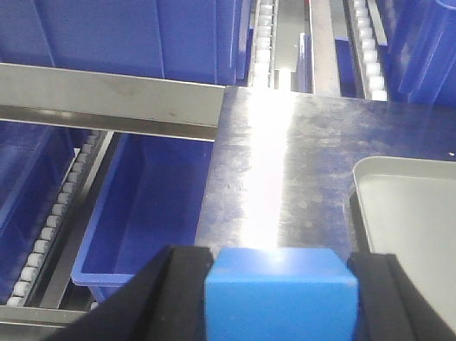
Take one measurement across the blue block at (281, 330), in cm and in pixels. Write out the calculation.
Real span: about 3.2 cm
Endpoints: (206, 330), (353, 331)
Apparent span = sqrt((353 - 206)^2 + (331 - 330)^2) = 147 px
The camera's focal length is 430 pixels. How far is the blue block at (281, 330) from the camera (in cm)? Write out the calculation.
Distance = focal length * real span / apparent span = 430 * 3.2 / 147 = 9.4 cm
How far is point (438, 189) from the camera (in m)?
0.412
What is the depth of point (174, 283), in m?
0.103
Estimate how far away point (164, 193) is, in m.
1.172
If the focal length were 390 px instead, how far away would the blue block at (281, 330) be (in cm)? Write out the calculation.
Distance = focal length * real span / apparent span = 390 * 3.2 / 147 = 8.5 cm
